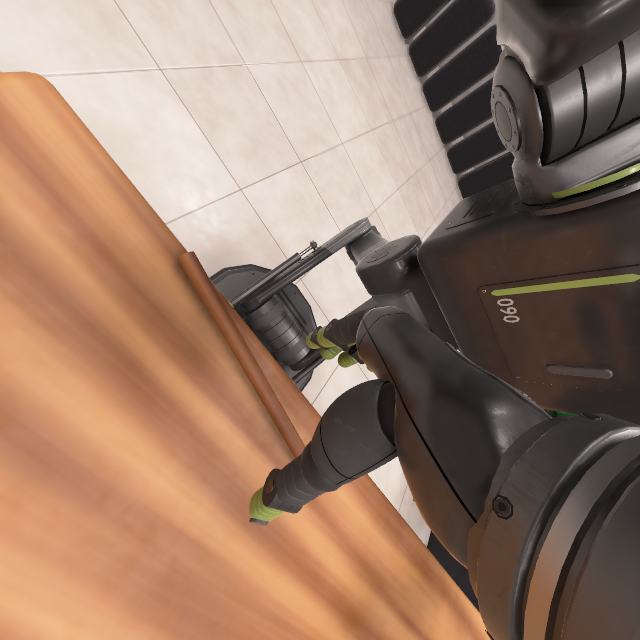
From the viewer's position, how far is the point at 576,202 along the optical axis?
0.21 meters

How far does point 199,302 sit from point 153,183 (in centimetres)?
99.2

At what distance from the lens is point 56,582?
171mm

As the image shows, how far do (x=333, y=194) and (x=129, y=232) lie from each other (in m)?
1.63

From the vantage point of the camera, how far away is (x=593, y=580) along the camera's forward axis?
0.04 metres

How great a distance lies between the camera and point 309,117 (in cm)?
162.2

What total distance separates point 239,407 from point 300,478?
169 millimetres

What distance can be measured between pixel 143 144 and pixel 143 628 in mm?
1269

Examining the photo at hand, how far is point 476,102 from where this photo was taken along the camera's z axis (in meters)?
2.84

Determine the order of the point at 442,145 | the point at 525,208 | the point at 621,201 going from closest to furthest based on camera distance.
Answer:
1. the point at 621,201
2. the point at 525,208
3. the point at 442,145

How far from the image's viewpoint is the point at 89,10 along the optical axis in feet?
2.99

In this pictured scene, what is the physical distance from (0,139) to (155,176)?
97.4 centimetres

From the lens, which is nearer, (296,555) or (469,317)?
(296,555)

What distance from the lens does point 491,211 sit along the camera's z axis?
29.4 centimetres

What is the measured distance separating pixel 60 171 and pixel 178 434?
22.6 cm

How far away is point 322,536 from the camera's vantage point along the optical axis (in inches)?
12.35

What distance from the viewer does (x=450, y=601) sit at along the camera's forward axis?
1.576 feet

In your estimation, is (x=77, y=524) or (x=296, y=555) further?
(x=296, y=555)

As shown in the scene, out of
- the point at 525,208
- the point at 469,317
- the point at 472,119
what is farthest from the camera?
the point at 472,119

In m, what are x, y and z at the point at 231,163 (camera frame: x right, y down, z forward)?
(-0.402, -0.711, 1.204)

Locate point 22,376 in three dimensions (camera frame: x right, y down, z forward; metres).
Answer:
(-0.195, 0.037, 0.173)

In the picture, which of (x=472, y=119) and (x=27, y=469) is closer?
(x=27, y=469)

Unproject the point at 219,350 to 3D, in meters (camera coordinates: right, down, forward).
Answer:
(-0.100, 0.030, 0.263)
